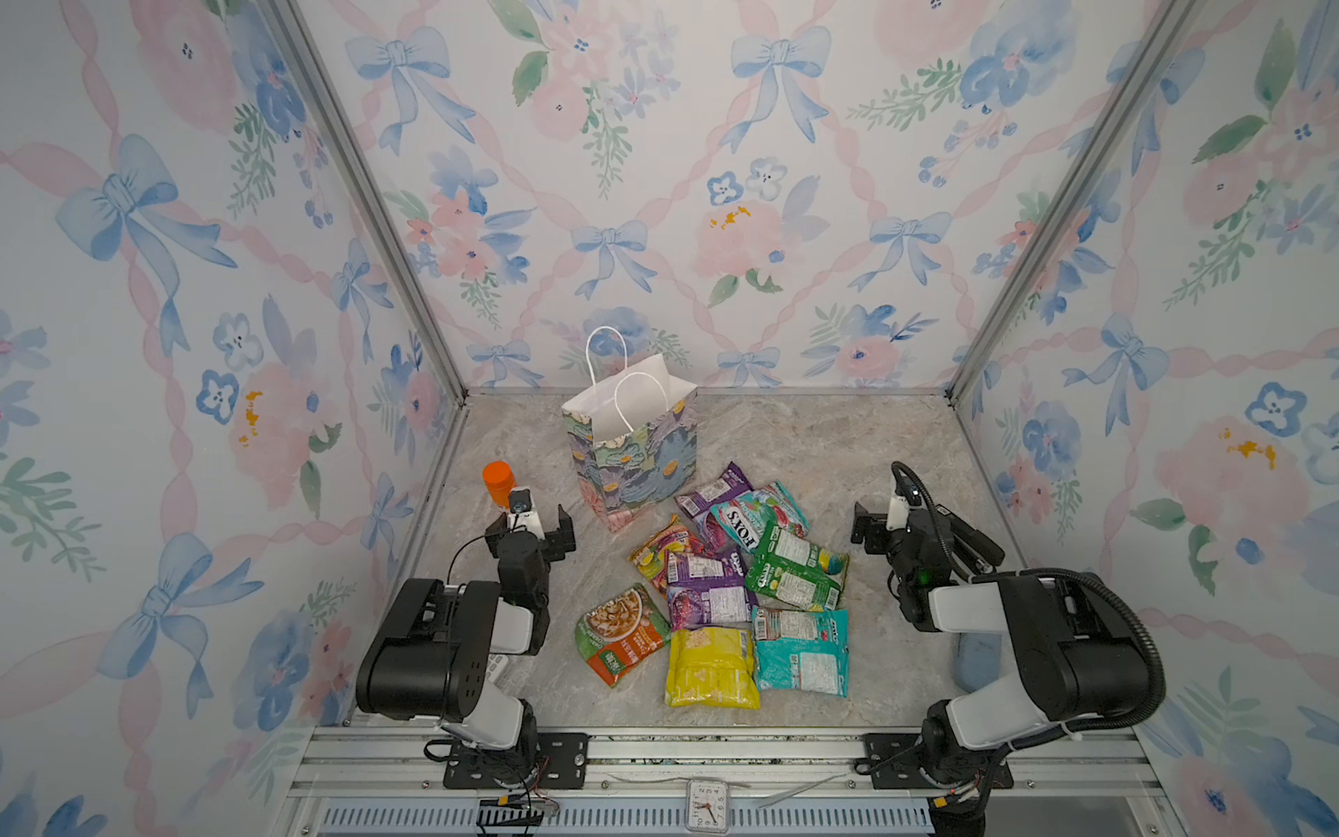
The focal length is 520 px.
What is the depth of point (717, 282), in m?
1.054
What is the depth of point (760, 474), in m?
1.087
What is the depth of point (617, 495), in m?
0.908
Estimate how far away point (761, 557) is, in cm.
92.5
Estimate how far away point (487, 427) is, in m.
1.166
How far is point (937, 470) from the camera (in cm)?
109.7
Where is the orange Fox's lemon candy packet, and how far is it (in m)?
(651, 556), 0.929 m
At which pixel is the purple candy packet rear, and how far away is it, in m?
(733, 483), 1.031 m
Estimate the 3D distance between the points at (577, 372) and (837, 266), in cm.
61.8
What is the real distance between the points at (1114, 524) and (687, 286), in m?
0.843
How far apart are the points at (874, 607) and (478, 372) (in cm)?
99.0
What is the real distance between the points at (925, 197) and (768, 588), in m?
0.740
